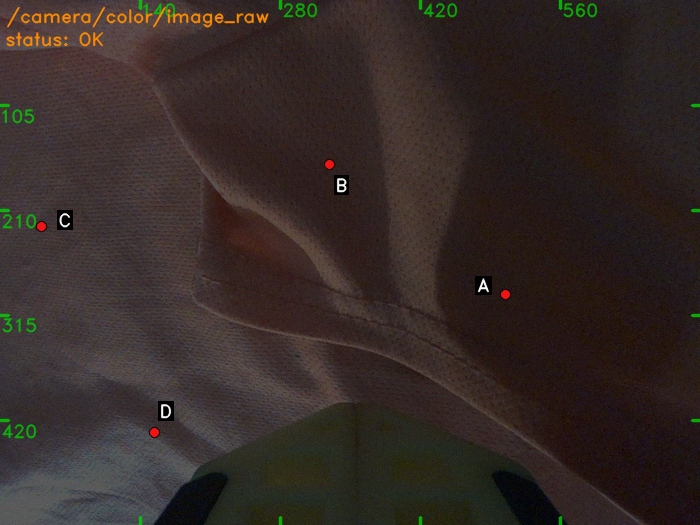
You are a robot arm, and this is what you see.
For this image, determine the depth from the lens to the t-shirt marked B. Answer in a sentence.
The distance between the lens and the t-shirt marked B is 10.1 cm.
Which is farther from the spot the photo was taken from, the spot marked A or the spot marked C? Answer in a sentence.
When the spot marked A and the spot marked C are compared by camera distance, the farther is the spot marked C.
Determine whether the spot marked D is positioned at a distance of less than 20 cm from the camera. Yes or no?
yes
